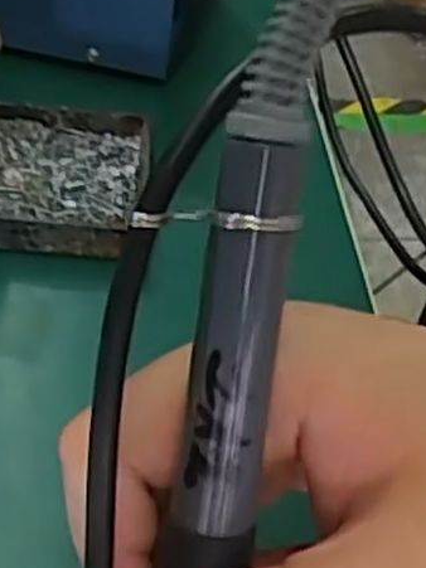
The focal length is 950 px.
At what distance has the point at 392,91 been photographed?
190.9cm

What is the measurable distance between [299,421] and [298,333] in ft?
0.057

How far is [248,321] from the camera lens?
5.91 inches

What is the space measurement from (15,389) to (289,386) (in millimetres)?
172

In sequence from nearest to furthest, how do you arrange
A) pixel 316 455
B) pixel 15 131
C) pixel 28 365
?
1. pixel 316 455
2. pixel 28 365
3. pixel 15 131

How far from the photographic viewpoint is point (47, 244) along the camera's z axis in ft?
1.177

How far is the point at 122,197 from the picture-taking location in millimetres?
381

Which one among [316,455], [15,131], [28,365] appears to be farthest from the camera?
[15,131]

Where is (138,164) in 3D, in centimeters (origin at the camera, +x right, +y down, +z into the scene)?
(-3.1, -4.9, 39.6)

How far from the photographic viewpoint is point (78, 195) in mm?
379

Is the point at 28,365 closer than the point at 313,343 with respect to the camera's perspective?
No

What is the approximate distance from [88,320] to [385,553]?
0.652ft

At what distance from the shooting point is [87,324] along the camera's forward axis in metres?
0.338

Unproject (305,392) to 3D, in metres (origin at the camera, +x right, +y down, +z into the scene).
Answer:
(0.016, 0.019, 0.165)

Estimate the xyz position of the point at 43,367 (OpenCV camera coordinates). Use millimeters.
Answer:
(-59, 29, 323)

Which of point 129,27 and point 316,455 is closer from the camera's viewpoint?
point 316,455

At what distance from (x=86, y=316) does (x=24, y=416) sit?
4.9 cm

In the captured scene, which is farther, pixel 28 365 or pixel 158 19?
pixel 158 19

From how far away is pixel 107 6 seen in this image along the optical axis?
16.74 inches

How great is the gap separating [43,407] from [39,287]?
0.057 m

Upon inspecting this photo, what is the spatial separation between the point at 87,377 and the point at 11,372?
26 mm

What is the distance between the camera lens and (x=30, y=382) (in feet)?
1.044

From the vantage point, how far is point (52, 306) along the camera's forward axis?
0.344 m
